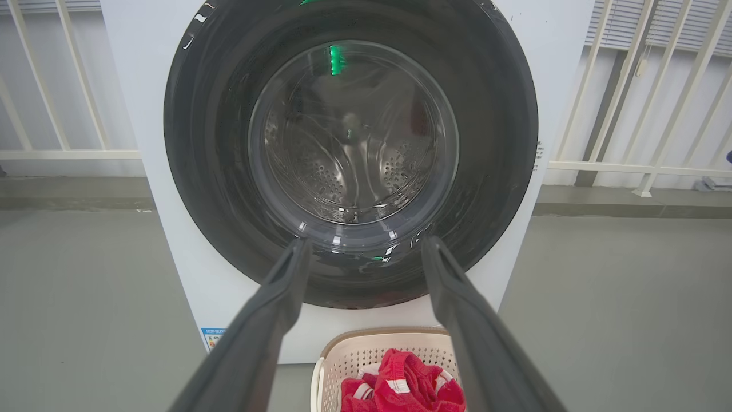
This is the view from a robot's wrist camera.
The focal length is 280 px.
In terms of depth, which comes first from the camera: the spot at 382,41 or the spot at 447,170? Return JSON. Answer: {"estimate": "spot at 382,41"}
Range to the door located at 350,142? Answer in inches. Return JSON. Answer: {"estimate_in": 17.1}
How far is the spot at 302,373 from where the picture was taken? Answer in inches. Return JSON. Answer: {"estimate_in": 24.3}
